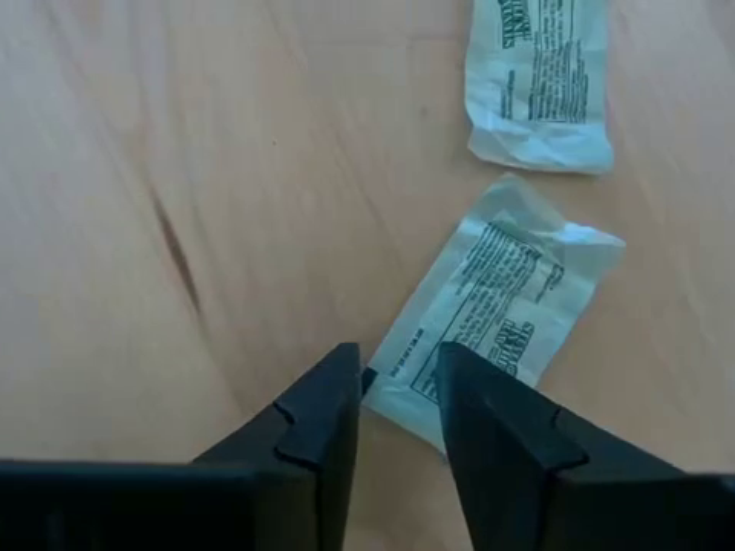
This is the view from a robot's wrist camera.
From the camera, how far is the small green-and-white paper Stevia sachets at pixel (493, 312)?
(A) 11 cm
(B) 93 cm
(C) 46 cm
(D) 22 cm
A
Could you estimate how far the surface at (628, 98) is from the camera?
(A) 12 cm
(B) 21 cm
A
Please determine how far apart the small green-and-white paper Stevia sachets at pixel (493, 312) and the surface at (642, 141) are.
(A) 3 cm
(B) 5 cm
B
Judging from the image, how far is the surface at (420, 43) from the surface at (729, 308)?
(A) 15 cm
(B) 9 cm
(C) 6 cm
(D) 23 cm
B
